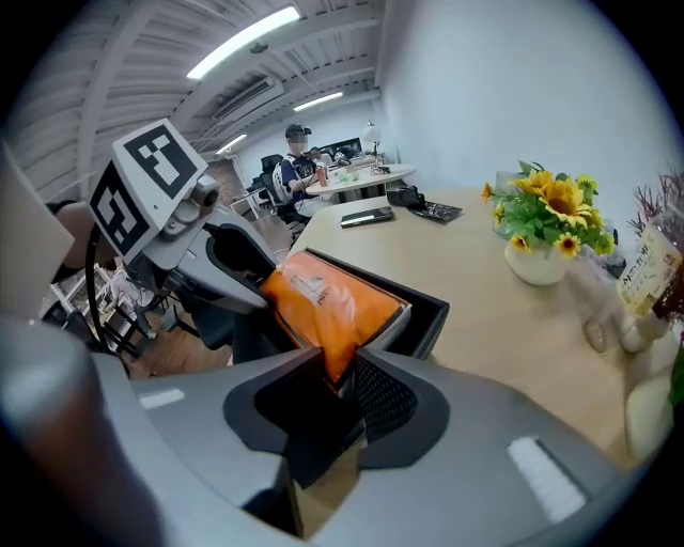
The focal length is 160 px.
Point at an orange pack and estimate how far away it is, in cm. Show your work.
Location: (326, 308)
Opposite edges: (294, 340), (361, 280)
Size in pixels = √((361 - 294)² + (340 - 280)²) = 90 px
Real size ≈ 7.6 cm
Distance = focal length · real size / size in pixels = 160 · 7.6 / 90 = 13.5 cm
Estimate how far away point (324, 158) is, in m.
2.992
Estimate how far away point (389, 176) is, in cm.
100.3
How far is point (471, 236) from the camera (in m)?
0.308
